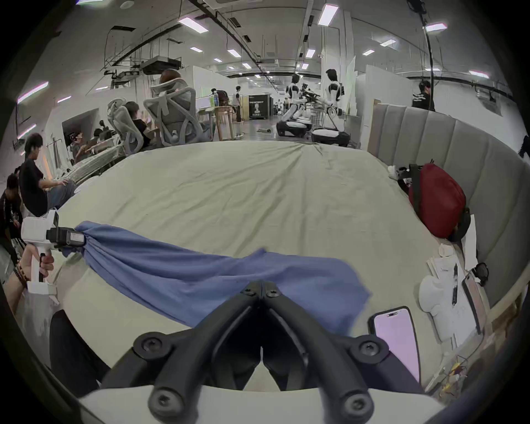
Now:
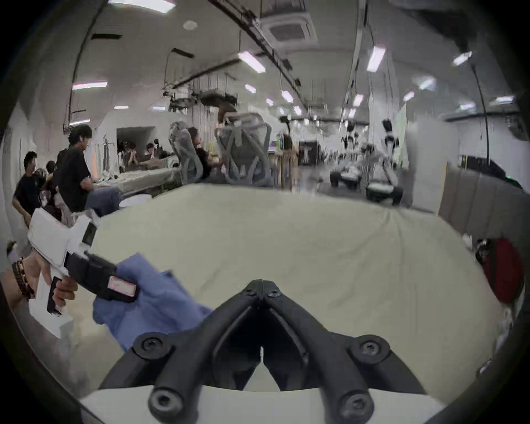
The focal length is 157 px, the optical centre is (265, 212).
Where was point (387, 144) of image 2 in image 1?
[330, 92]
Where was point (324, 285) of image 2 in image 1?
[195, 199]
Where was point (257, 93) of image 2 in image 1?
[204, 53]
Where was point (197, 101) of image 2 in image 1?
[140, 72]
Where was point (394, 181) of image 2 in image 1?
[340, 127]
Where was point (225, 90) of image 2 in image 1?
[168, 56]
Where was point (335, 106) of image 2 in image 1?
[287, 60]
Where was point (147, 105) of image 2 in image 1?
[89, 89]
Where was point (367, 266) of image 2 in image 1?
[243, 184]
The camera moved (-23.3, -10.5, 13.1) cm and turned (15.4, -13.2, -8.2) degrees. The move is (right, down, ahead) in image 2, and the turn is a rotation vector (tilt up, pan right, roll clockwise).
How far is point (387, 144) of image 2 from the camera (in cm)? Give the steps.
In image 1: (330, 92)
Lens distortion: too large to triangulate
Depth by eye: about 198.7 cm
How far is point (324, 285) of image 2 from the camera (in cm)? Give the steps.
In image 1: (195, 199)
Lens distortion: too large to triangulate
Depth by eye: about 31.6 cm
